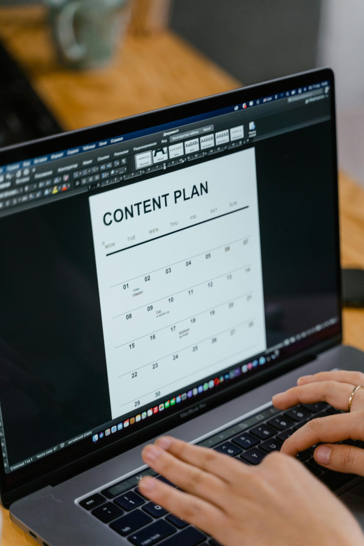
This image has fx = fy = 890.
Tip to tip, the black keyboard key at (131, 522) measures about 2.4cm.
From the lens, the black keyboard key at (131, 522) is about 54.3cm away.
